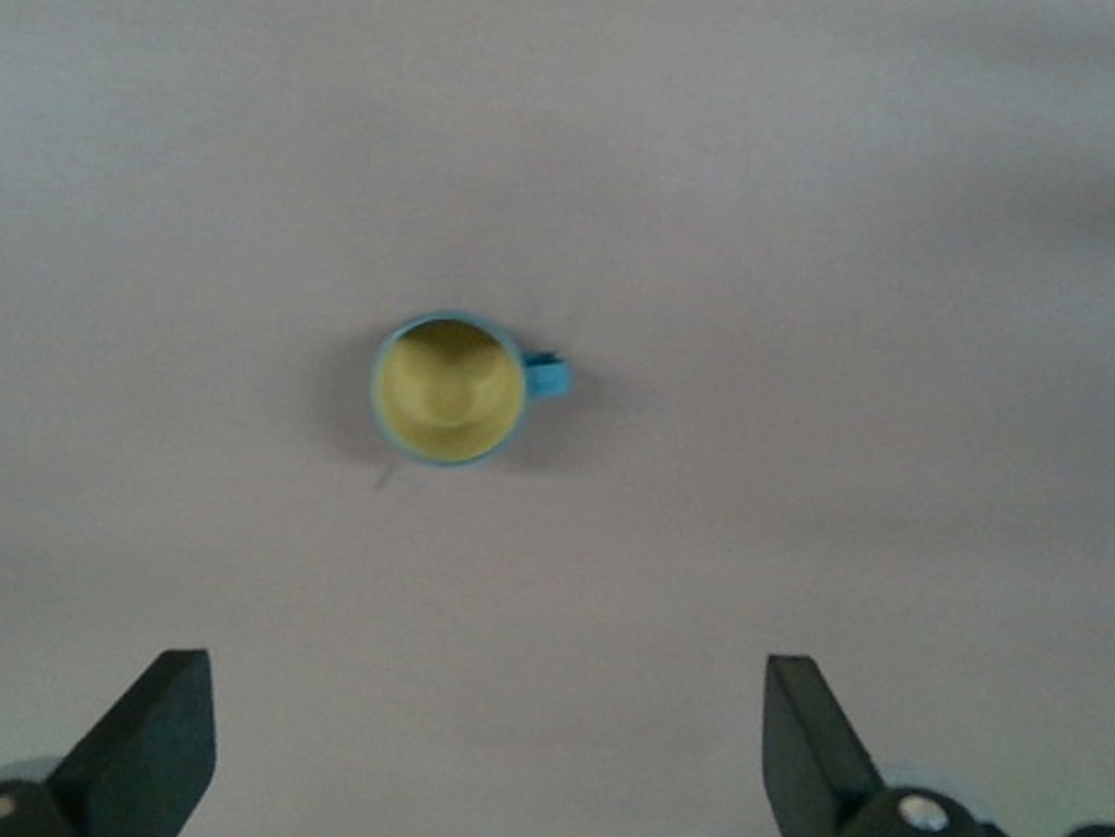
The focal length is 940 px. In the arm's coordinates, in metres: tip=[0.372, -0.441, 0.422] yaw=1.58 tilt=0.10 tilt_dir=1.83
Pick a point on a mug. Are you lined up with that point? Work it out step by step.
Mug: pixel (455, 385)
Spot straight below the gripper: (467, 424)
Error right in the picture ~ -0.006 m
Error up in the picture ~ 0.020 m
Picture right, in the arm's axes = (cos(yaw), sin(yaw)) = (cos(1.58), sin(1.58)) = (-0.009, 1.000)
Picture up, in the arm's axes = (-sin(yaw), cos(yaw)) = (-1.000, -0.009)
Move = error right * picture right + error up * picture up = -0.006 * (-0.009, 1.000) + 0.020 * (-1.000, -0.009) = (-0.020, -0.006) m
Goal = tip + move = (0.372, -0.441) + (-0.020, -0.006) = (0.352, -0.447) m
Distance to move = sqrt((-0.020)**2 + (-0.006)**2) = 0.021 m
Lined up (within 0.02 m)? 0.021 >= 0.02, so no
